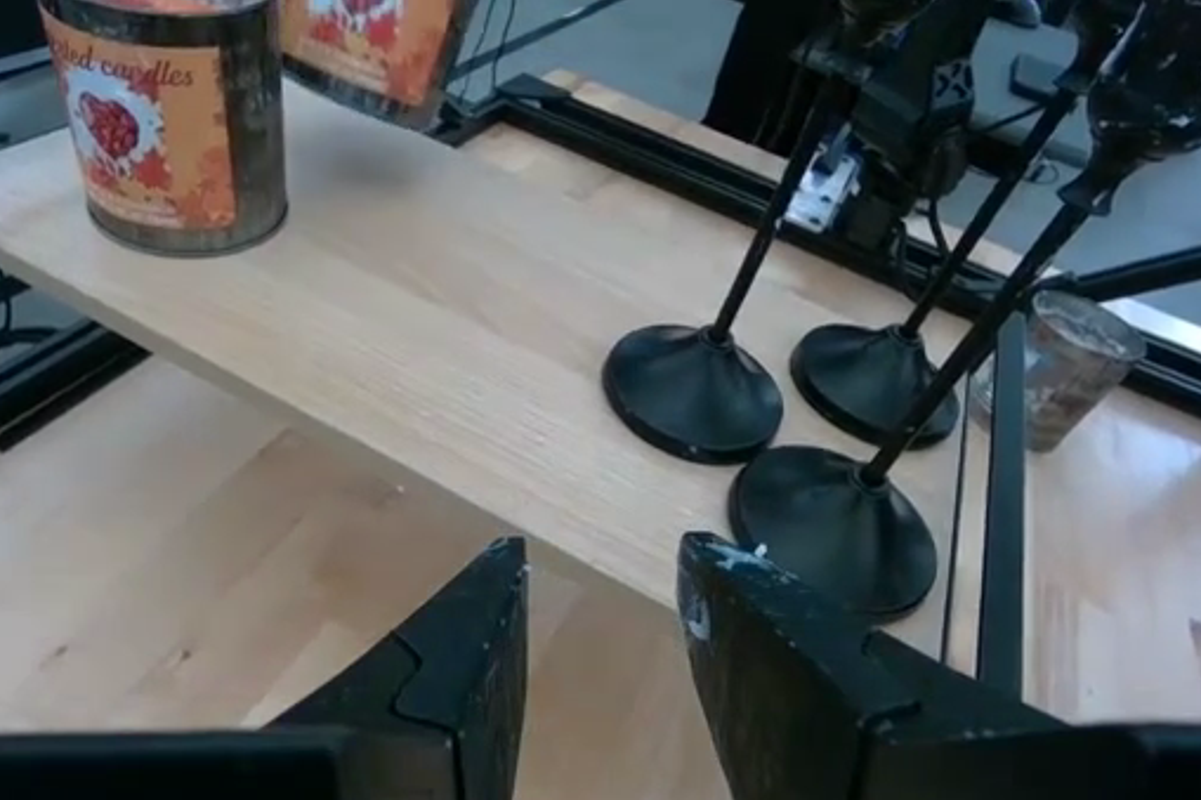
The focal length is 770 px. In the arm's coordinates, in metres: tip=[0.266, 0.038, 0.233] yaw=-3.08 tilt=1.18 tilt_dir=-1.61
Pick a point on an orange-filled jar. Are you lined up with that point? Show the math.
Orange-filled jar: at (168, 57)
Going straight down, the gripper lands: below the picture
Gap right in the picture ≈ -0.121 m
Gap up in the picture ≈ 0.183 m
Picture right, in the arm's axes = (cos(yaw), sin(yaw)) = (cos(-3.08), sin(-3.08)) = (-0.998, -0.062)
Picture up, in the arm's axes = (-sin(yaw), cos(yaw)) = (0.062, -0.998)
Move = gap right × picture right + gap up × picture up = -0.121 × (-0.998, -0.062) + 0.183 × (0.062, -0.998) = (0.132, -0.175) m
Target = tip + move = (0.266, 0.038) + (0.132, -0.175) = (0.398, -0.137) m
Length of the move = √(0.132² + (-0.175)²) = 0.219 m
Lined up (within 0.02 m)? 0.219 ≥ 0.02, so no
